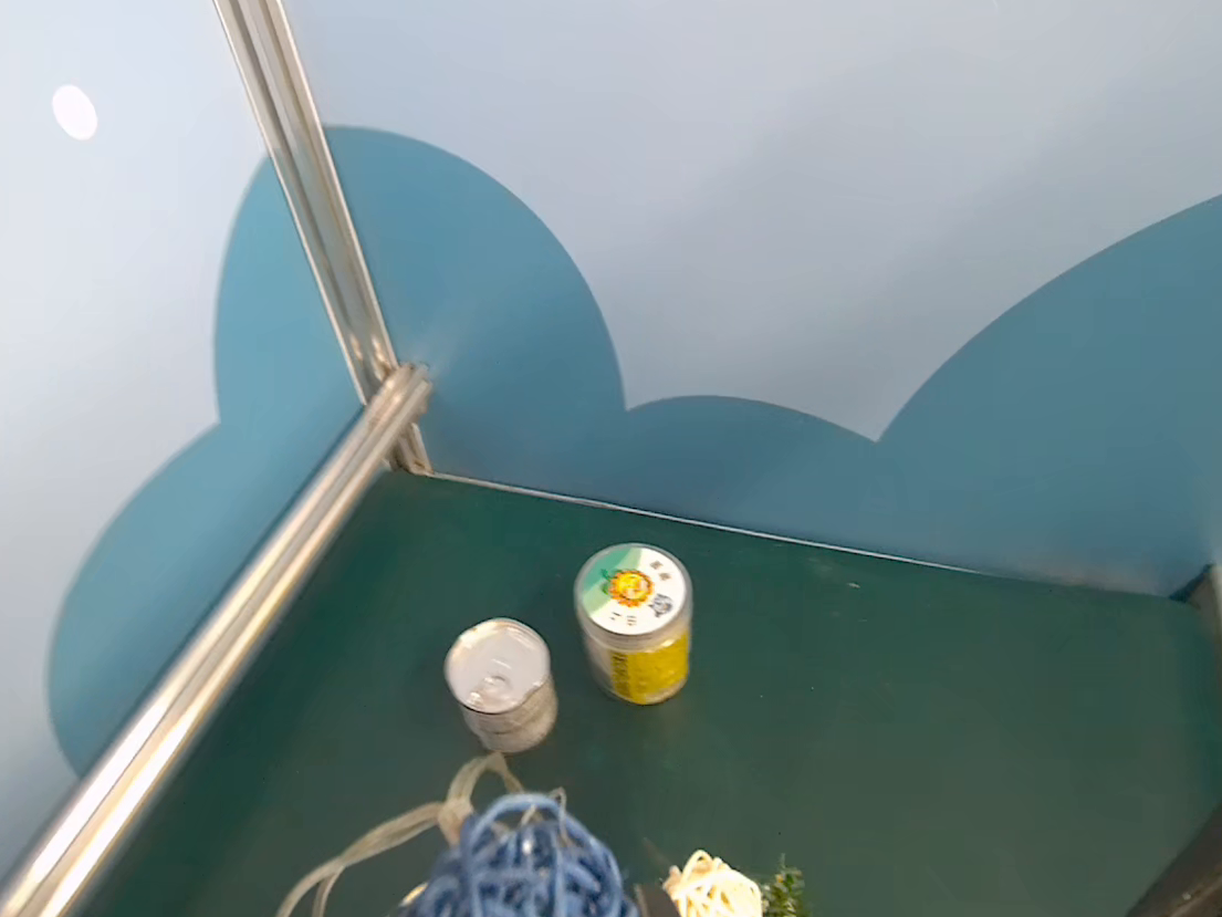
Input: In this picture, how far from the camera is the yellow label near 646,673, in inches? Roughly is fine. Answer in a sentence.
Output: The yellow label near 646,673 sits 22 in from the camera.
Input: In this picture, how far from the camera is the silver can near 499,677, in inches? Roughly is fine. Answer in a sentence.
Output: The silver can near 499,677 sits 21 in from the camera.
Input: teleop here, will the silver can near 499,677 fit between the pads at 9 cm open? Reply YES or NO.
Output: YES.
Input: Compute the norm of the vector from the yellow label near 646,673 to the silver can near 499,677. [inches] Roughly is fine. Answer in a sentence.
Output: The actual distance between the yellow label near 646,673 and the silver can near 499,677 is close to 4 in.
